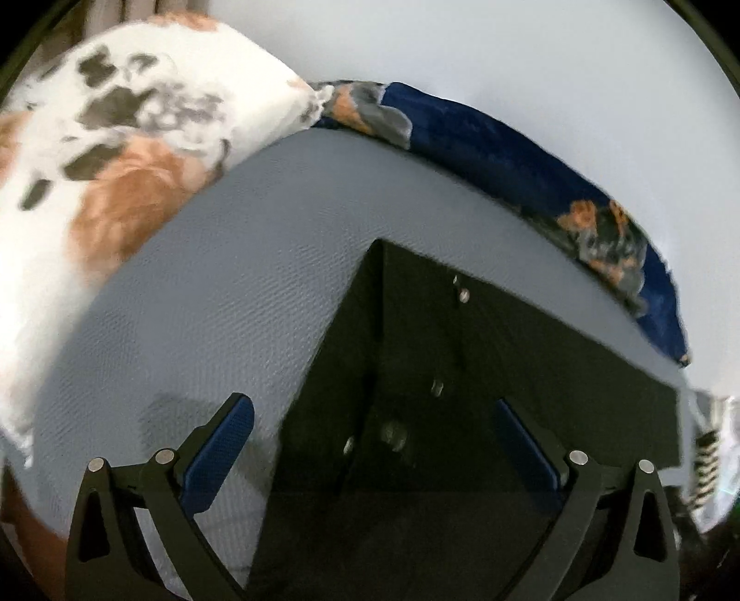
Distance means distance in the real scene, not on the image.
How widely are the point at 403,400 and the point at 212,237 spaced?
0.709ft

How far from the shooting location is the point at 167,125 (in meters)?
0.192

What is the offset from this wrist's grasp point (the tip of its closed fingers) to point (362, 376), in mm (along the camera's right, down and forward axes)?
(-5, 10, 61)

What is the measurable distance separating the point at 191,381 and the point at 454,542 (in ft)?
0.729

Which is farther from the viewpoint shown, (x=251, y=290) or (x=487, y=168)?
(x=487, y=168)

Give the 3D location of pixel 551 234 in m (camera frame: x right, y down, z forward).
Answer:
(0.286, -0.123, 0.373)

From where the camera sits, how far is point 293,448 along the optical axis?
0.159 m

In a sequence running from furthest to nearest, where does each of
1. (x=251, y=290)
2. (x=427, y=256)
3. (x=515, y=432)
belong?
(x=427, y=256), (x=251, y=290), (x=515, y=432)

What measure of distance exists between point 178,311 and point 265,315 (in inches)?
2.93

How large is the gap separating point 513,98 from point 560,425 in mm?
458

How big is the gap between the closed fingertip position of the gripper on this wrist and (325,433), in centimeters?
6.3

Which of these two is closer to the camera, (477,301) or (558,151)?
(477,301)

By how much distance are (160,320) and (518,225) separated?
0.452 m

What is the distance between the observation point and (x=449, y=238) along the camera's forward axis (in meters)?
0.303

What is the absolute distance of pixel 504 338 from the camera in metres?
0.249

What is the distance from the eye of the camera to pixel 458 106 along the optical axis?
0.323 metres

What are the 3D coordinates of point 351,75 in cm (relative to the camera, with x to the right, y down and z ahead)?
(-3.4, -41.6, 37.1)

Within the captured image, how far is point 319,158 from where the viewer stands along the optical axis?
32.0cm

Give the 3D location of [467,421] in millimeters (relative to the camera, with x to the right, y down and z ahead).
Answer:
(72, 82, 192)

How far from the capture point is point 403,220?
298 mm

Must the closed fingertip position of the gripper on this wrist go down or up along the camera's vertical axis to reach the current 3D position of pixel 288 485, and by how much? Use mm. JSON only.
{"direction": "down", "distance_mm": 72}

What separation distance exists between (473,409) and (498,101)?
1.462 feet

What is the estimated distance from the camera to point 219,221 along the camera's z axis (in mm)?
238

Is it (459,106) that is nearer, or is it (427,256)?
(427,256)

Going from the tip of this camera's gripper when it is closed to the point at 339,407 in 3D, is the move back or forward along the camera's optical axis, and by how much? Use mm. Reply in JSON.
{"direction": "forward", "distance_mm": 47}

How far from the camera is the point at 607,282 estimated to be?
0.380 metres

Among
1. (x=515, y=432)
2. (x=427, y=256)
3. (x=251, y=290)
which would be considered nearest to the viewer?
(x=515, y=432)
